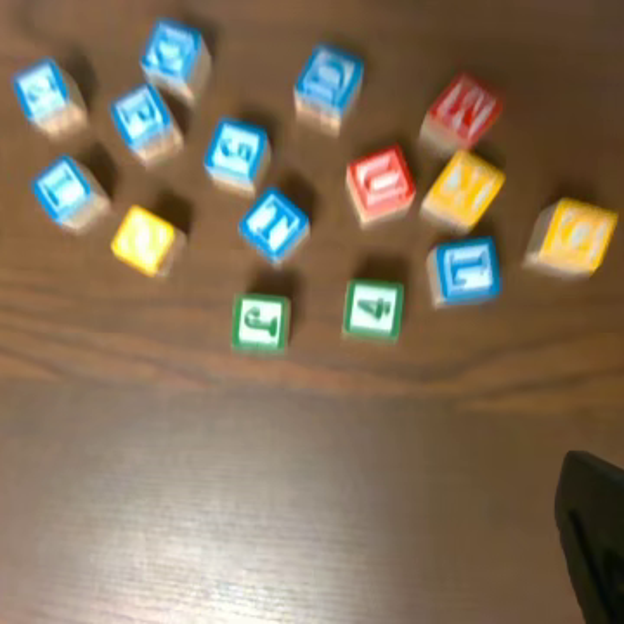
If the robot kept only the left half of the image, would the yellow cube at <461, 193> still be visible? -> no
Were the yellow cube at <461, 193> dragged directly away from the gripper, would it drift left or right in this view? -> right
